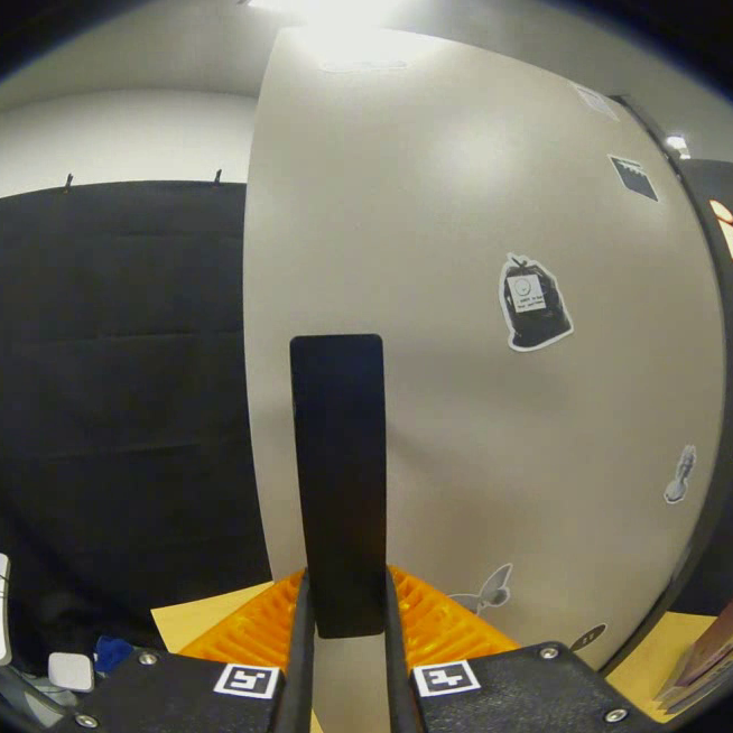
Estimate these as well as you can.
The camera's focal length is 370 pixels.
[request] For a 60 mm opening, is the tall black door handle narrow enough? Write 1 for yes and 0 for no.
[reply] 1
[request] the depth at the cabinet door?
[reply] 158 mm
